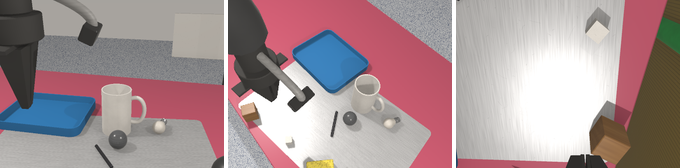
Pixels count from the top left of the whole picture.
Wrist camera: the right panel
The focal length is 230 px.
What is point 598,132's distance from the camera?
0.304 m

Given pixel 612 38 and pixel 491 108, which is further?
pixel 491 108

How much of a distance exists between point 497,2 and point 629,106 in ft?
0.707

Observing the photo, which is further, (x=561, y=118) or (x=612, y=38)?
(x=561, y=118)

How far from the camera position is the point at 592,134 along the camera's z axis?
32.1 cm

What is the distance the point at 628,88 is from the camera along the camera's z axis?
12.02 inches

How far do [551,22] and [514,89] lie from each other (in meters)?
0.106

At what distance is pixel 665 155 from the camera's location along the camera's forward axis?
0.743 meters

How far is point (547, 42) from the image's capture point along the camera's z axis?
0.283 m

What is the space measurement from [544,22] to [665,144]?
2.147 ft

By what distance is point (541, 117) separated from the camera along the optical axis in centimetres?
33.0

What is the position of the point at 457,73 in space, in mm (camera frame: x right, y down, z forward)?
(-150, -15, 305)

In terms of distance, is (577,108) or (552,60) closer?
(552,60)

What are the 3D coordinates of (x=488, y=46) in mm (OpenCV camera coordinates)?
(-101, -47, 288)

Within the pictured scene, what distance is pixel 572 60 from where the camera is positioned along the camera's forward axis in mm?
291

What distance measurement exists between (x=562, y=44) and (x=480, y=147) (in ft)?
0.698

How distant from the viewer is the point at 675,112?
2.364 ft
